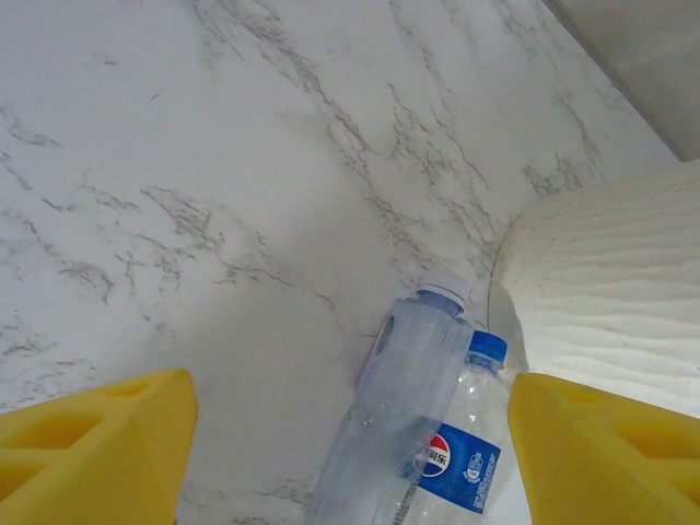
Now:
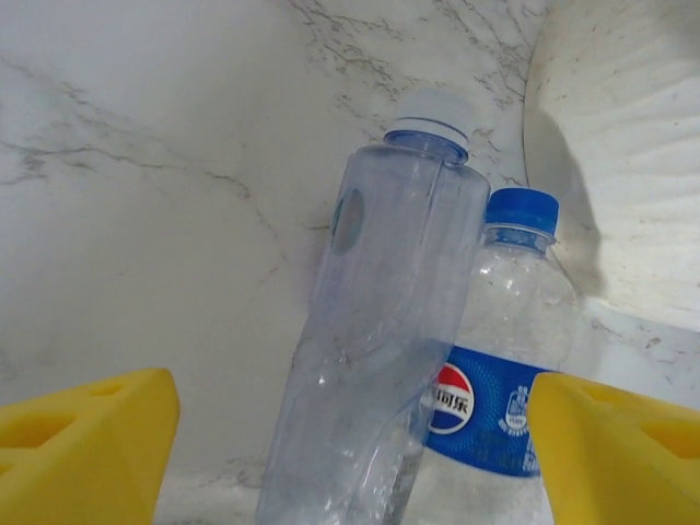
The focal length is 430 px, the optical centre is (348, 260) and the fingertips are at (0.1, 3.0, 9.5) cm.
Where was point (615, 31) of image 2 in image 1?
[545, 256]
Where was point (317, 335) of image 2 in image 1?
[363, 404]
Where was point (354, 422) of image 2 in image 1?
[376, 465]
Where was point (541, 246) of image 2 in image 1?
[495, 369]
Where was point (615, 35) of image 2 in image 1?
[545, 258]
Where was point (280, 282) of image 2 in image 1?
[340, 365]
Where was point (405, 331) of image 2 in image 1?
[416, 410]
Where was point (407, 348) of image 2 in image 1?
[415, 421]
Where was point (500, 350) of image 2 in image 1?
[468, 428]
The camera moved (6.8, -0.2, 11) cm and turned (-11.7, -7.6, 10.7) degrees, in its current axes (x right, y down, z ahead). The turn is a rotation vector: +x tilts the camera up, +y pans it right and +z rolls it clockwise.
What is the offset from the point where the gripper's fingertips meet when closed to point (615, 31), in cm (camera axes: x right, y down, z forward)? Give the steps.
In image 1: (545, 256)
Lens distortion: small
Corrected for the turn = (545, 256) rotated by (11.7, 7.6, -10.7) degrees = (614, 117)
Disparity in y = 117 − 31 = 86 px
Pixels from centre = 117 − 260 = -143 px
Depth = (focal length × move down − pixels from centre × move ahead) ÷ disparity = (430 × (-0.2) − (-143) × 11) ÷ 86 = (-86 − (-1573)) ÷ 86 = 1487 ÷ 86 = 17.3 cm
Right of the camera ≈ 10.9 cm
Down from the camera ≈ -9.4 cm
Offset = (right, down, depth) − fingertips = (10.9, -9.4, 17.3) − (0.1, 3.0, 9.5) = (10.8, -12.4, 7.8) cm
Between the fingers? no
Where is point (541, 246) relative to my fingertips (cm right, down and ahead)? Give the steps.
In image 1: (495, 369)
Lens distortion: small
Corrected for the turn = (495, 369) rotated by (11.7, 7.6, -10.7) degrees = (568, 248)
Disparity in x = 568 − 541 = 27 px
Pixels from centre = 568 − 348 = 220 px
Depth = (focal length × move right − pixels from centre × move ahead) ÷ disparity = (430 × 6.8 − 220 × 11) ÷ 27 = (2924 − 2420) ÷ 27 = 504 ÷ 27 = 18.7 cm
Right of the camera = (x − centre x) × depth ÷ focal length = (541 − 348) × 18.7 ÷ 430 = 8.4 cm
Down from the camera = (y − centre y) × depth ÷ focal length = (246 − 260) × 18.7 ÷ 430 = -0.6 cm
Offset = (right, down, depth) − fingertips = (8.4, -0.6, 18.7) − (0.1, 3.0, 9.5) = (8.3, -3.6, 9.2) cm
Between the fingers? no
